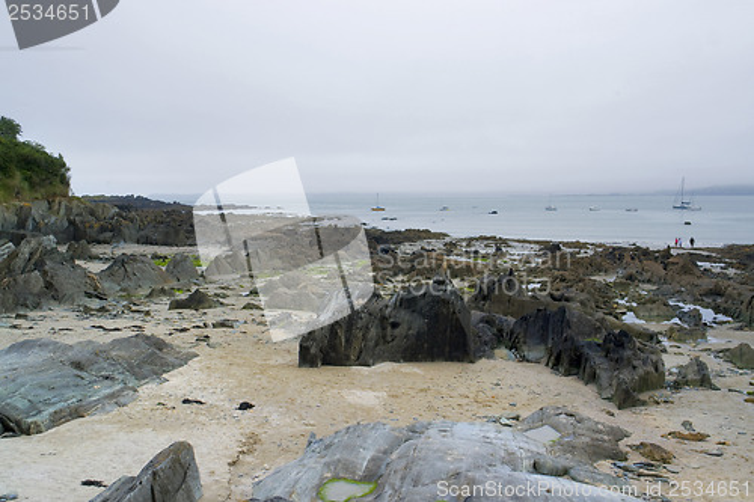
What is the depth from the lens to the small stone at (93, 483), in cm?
627.0
